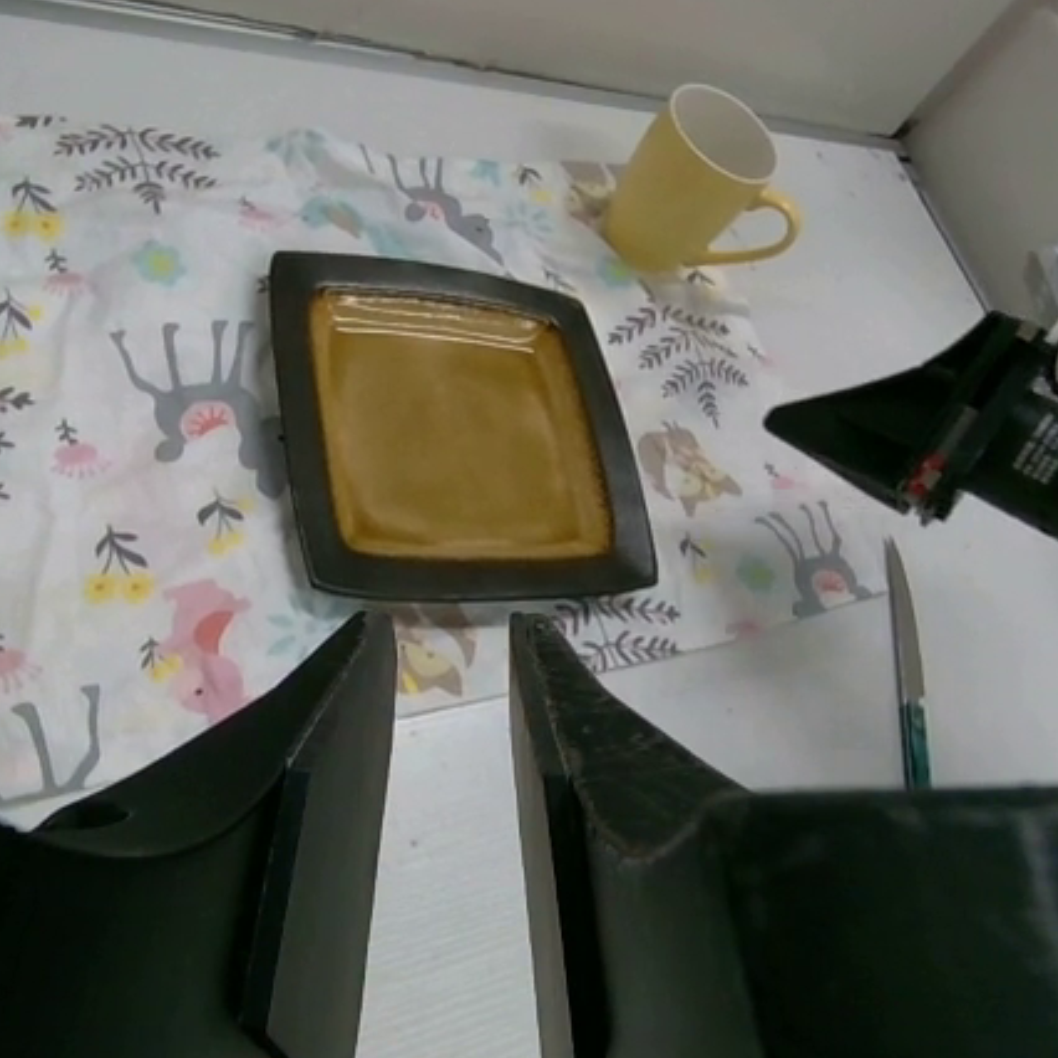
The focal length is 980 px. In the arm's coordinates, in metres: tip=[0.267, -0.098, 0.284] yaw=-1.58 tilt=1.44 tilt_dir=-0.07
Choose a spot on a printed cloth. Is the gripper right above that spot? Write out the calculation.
Printed cloth: at (83, 582)
Spot straight below the gripper: (177, 910)
Error right in the picture ≈ -0.058 m
Error up in the picture ≈ 0.125 m
Picture right, in the arm's axes = (cos(yaw), sin(yaw)) = (cos(-1.58), sin(-1.58)) = (-0.009, -1.000)
Picture up, in the arm's axes = (-sin(yaw), cos(yaw)) = (1.000, -0.009)
Move = error right × picture right + error up × picture up = -0.058 × (-0.009, -1.000) + 0.125 × (1.000, -0.009) = (0.126, 0.057) m
New position = tip + move = (0.267, -0.098) + (0.126, 0.057) = (0.393, -0.041) m
Distance to move = √(0.126² + 0.057²) = 0.138 m
Lined up (within 0.02 m)? 0.138 ≥ 0.02, so no
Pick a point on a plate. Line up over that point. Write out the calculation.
Plate: at (463, 470)
Spot straight below the gripper: (177, 910)
Error right in the picture ≈ 0.113 m
Error up in the picture ≈ 0.225 m
Picture right, in the arm's axes = (cos(yaw), sin(yaw)) = (cos(-1.58), sin(-1.58)) = (-0.009, -1.000)
Picture up, in the arm's axes = (-sin(yaw), cos(yaw)) = (1.000, -0.009)
Move = error right × picture right + error up × picture up = 0.113 × (-0.009, -1.000) + 0.225 × (1.000, -0.009) = (0.224, -0.115) m
New position = tip + move = (0.267, -0.098) + (0.224, -0.115) = (0.491, -0.213) m
Distance to move = √(0.224² + (-0.115)²) = 0.252 m
Lined up before moving (within 0.02 m)? 0.252 ≥ 0.02, so no
